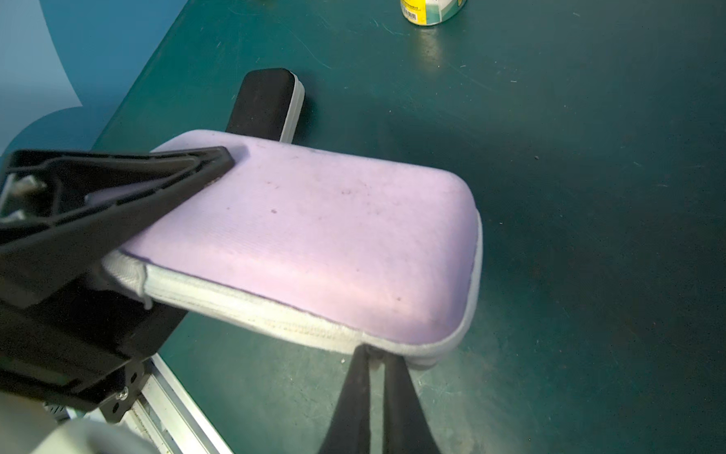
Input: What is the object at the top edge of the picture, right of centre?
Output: A container with a partly yellow label
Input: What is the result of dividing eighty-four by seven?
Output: Eighty-four divided by seven is twelve.
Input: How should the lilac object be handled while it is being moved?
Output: Hold it firmly but gently by its sides, without squeezing hard enough to dent it.
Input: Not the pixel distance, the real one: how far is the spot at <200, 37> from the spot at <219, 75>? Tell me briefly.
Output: My estimate is 103 mm.
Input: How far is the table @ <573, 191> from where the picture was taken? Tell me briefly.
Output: Looks like 239 mm.
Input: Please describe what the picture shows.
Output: A black gripper is holding a light purple, rounded case with a white edge above a dark green surface, with a black and white object lying behind it.
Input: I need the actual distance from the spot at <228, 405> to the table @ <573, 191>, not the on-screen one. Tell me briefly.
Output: About 391 mm apart.
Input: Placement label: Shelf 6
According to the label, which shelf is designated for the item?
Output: Shelf 6
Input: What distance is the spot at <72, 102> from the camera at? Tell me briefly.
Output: I'd estimate 478 mm.
